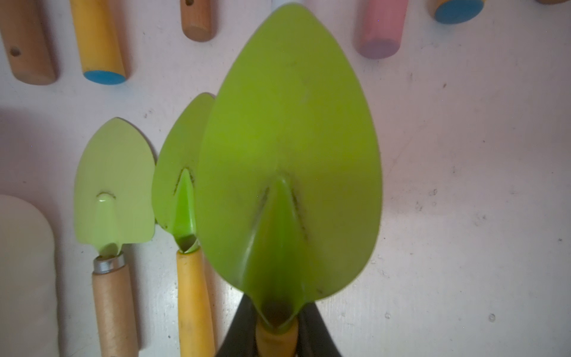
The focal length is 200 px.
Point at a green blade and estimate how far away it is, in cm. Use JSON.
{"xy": [114, 218], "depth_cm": 15.5}
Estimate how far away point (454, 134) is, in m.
0.15
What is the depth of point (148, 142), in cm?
16.6
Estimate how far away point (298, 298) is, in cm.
6.8
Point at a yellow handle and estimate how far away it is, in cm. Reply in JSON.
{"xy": [195, 315], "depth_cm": 14.2}
